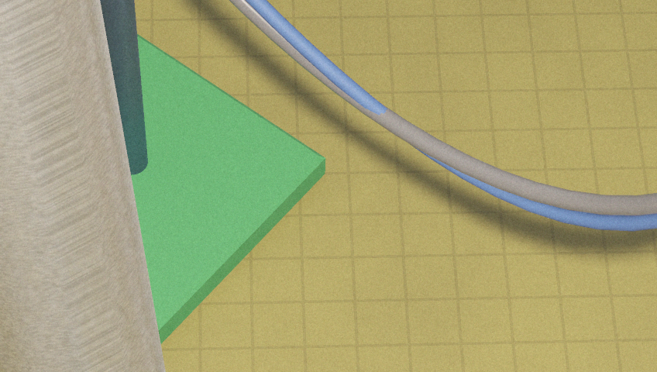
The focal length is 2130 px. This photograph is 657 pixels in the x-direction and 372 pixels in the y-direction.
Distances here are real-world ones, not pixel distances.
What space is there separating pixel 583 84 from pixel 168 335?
0.20 m

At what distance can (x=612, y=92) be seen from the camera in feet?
2.87

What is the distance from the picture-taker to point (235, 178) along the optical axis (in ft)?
2.71

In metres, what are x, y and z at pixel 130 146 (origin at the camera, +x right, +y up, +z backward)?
(-0.075, 0.015, -0.812)

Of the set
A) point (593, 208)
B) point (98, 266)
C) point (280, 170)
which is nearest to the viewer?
point (98, 266)

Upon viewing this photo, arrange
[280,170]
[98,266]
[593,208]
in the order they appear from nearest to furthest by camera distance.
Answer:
1. [98,266]
2. [593,208]
3. [280,170]

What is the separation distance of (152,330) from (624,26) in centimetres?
44.9

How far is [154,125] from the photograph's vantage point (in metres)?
0.84

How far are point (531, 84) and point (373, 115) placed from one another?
0.21 metres

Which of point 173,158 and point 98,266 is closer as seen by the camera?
point 98,266

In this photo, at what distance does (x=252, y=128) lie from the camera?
0.84 m

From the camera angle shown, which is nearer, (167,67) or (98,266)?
(98,266)

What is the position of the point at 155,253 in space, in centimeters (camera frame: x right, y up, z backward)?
(-6.6, -2.6, -80.8)

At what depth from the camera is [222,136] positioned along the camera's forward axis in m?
0.84

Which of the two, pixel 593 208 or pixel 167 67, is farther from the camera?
pixel 167 67

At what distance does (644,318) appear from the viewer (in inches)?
32.04

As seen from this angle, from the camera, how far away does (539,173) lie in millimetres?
850

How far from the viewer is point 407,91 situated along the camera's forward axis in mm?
871

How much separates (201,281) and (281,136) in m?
0.07

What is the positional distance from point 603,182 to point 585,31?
0.08 m

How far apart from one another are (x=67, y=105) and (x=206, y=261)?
40.7cm

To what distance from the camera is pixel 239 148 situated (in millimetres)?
836

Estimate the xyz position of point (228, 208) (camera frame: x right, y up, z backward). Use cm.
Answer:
(-3.9, -0.9, -82.0)
